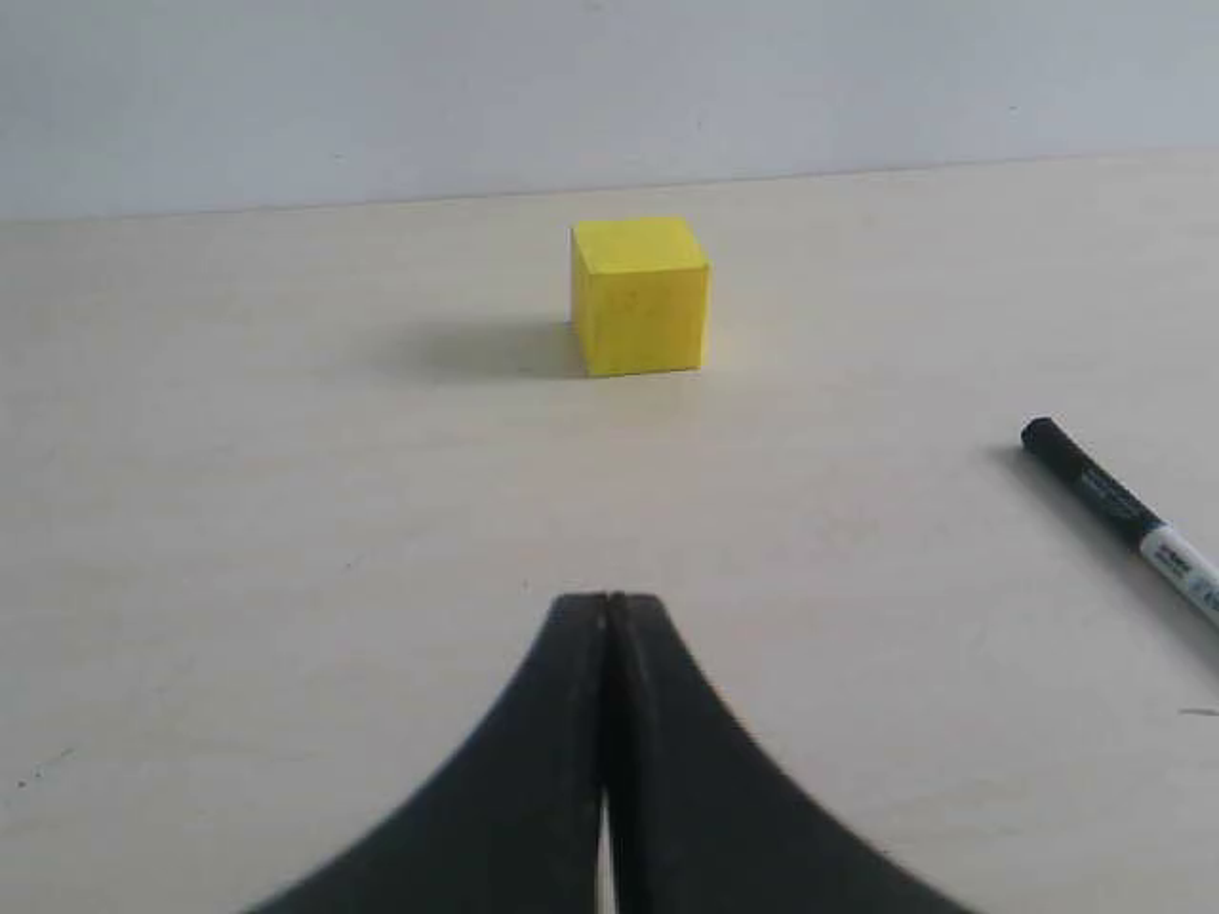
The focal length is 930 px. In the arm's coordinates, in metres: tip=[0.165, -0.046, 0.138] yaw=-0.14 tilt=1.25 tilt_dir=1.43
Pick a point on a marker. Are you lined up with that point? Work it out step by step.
Marker: at (1048, 442)
Spot straight below the gripper: below the picture
Gap right in the picture ≈ 0.194 m
Gap up in the picture ≈ 0.240 m
Picture right, in the arm's axes = (cos(yaw), sin(yaw)) = (cos(-0.14), sin(-0.14)) = (0.990, -0.140)
Picture up, in the arm's axes = (-sin(yaw), cos(yaw)) = (0.140, 0.990)
Move = gap right * picture right + gap up * picture up = 0.194 * (0.990, -0.140) + 0.240 * (0.140, 0.990) = (0.226, 0.210) m
Goal = tip + move = (0.165, -0.046) + (0.226, 0.210) = (0.391, 0.164) m
Distance to move = sqrt(0.226^2 + 0.210^2) = 0.309 m
Lined up (within 0.02 m)? 0.309 >= 0.02, so no
